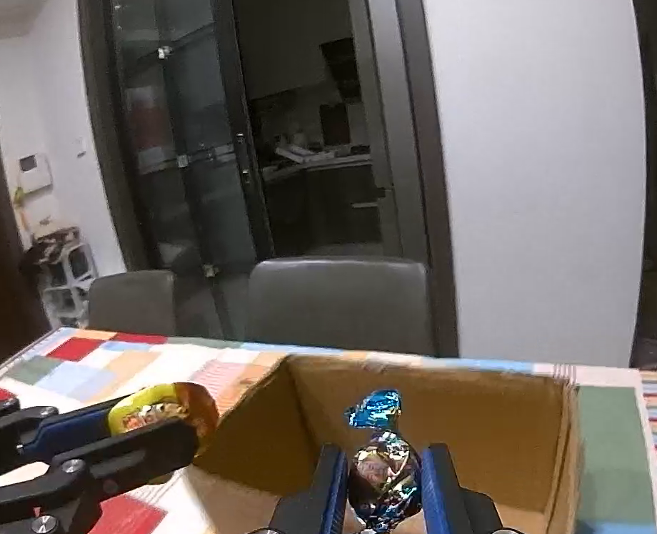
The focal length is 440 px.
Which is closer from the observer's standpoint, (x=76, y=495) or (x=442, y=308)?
(x=76, y=495)

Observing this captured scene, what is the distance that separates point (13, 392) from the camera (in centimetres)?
77.6

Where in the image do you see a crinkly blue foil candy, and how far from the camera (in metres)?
(381, 475), 0.108 metres

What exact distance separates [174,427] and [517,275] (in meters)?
1.31

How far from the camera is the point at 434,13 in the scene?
1107mm

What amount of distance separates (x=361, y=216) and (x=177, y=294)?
2801 mm

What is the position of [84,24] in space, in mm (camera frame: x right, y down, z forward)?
(-1207, -1219, 1672)

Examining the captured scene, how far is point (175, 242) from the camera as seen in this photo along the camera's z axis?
202.3cm

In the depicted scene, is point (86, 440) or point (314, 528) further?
point (86, 440)

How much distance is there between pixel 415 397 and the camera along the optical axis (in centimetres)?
31.8

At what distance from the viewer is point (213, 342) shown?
0.79 m

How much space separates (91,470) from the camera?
0.11m

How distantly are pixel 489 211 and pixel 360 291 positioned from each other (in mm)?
705

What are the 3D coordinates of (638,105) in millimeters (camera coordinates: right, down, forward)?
(817, -488, 936)

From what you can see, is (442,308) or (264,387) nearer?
(264,387)

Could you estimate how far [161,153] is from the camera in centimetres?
187.6

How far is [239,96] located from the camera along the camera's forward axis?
5.191 feet

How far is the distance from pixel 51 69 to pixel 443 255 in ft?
7.22
